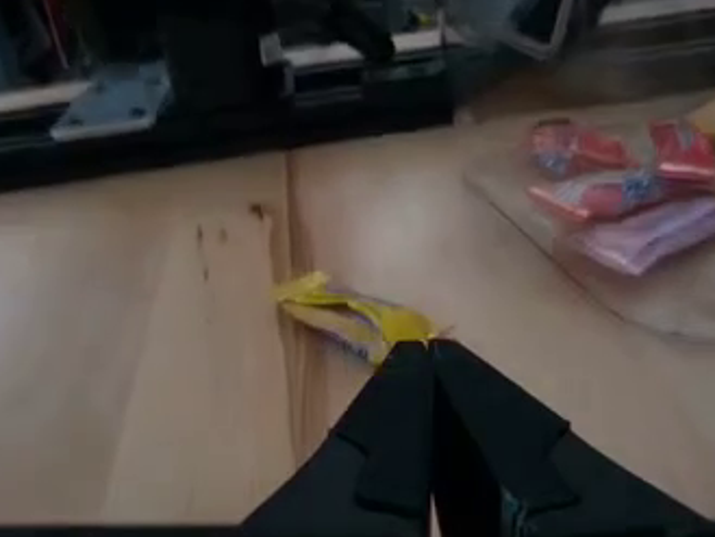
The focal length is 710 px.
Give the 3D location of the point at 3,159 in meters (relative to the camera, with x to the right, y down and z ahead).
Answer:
(-0.166, -0.051, 0.326)

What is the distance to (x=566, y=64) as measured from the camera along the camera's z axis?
0.330 metres

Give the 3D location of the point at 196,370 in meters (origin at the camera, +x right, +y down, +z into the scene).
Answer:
(-0.046, 0.029, 0.201)

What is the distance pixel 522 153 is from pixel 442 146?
3.9cm

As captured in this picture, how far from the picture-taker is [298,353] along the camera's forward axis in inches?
7.98

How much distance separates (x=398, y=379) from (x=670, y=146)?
0.198 metres

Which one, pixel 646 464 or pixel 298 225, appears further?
pixel 298 225

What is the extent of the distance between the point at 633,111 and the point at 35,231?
27.3cm

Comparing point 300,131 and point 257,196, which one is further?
point 300,131

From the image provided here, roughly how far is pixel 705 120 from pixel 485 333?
0.145 m

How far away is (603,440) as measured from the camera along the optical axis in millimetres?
163

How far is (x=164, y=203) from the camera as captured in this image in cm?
30.3

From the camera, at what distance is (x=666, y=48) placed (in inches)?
13.66

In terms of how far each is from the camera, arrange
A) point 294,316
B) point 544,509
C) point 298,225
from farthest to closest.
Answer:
1. point 298,225
2. point 294,316
3. point 544,509

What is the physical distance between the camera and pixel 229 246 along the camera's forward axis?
26.1 cm

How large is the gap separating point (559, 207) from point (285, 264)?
9.6 centimetres

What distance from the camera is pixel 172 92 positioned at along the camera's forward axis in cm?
35.3

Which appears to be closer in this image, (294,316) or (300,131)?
(294,316)

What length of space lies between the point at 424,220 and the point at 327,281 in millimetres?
54

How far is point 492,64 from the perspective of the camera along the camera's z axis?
330 mm

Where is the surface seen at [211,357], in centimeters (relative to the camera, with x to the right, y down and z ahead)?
(-4.3, 2.6, 20.6)

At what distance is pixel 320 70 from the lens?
0.366 metres

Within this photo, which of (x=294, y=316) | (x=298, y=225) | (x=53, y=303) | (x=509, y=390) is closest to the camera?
(x=509, y=390)
